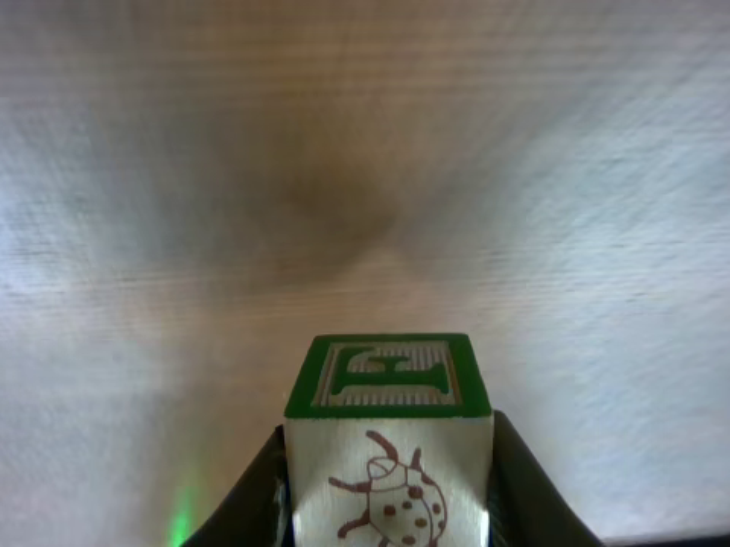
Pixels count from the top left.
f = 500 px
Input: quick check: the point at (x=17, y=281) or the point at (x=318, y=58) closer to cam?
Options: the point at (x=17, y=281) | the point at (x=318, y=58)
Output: the point at (x=318, y=58)
